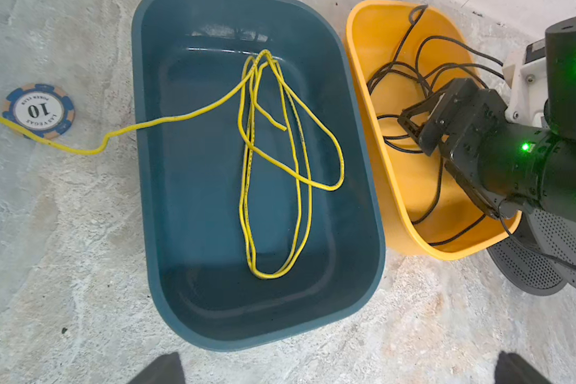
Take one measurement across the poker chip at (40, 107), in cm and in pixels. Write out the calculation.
Real size ≈ 3.4 cm
Edges: (29, 130), (52, 85)
Apparent size = √((52 - 29)² + (130 - 85)²) = 51 px
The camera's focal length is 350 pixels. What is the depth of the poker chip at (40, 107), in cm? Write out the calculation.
Depth = focal length · real size / apparent size = 350 · 3.4 / 51 = 23.3 cm
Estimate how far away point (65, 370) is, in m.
0.218
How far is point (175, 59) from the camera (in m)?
0.297
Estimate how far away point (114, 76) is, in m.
0.280
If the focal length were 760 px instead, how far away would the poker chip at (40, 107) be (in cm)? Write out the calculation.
Depth = focal length · real size / apparent size = 760 · 3.4 / 51 = 50.7 cm
